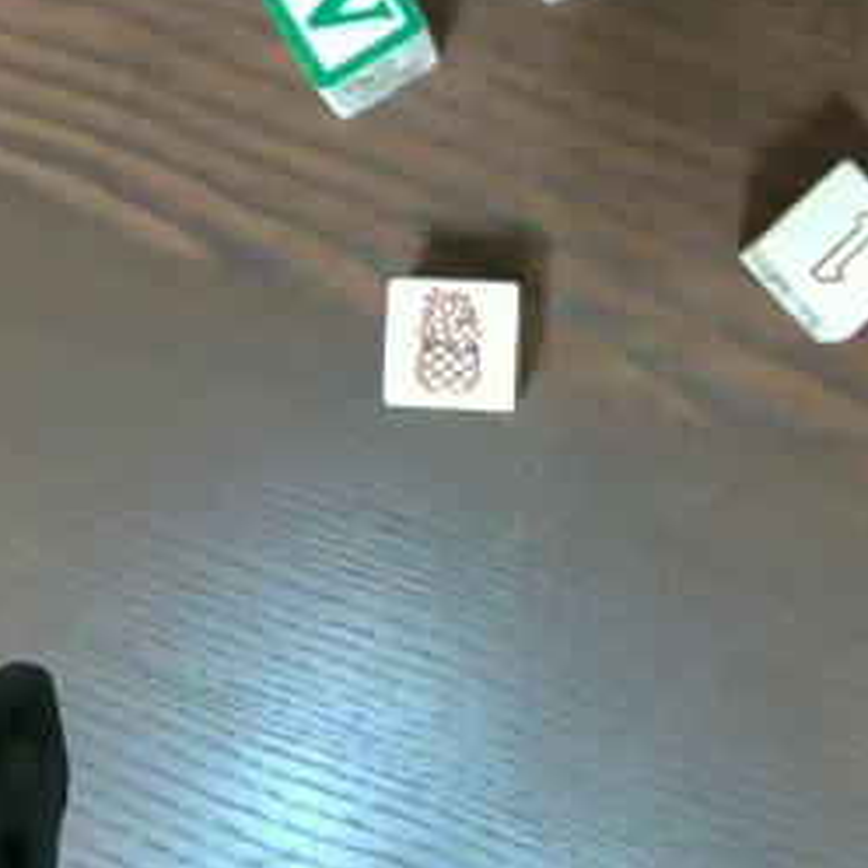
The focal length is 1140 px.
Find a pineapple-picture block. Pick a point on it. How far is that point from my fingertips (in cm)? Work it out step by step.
Where the fingertips would meet: at (483, 733), depth: about 9.5 cm
Pineapple-picture block: at (453, 316), depth: about 26.3 cm
Ahead = object depth - fingertip depth = 26.3 - 9.5 = 16.8 cm
Right of the fingertips: about -0.9 cm
Down from the fingertips: about -3.7 cm
Distance = sqrt(ahead^2 + right^2 + down^2) = sqrt(16.8^2 + (-0.9)^2 + (-3.7)^2) = 17.2 cm
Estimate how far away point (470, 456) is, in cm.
29.2
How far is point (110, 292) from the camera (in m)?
0.299
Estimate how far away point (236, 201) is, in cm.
29.8
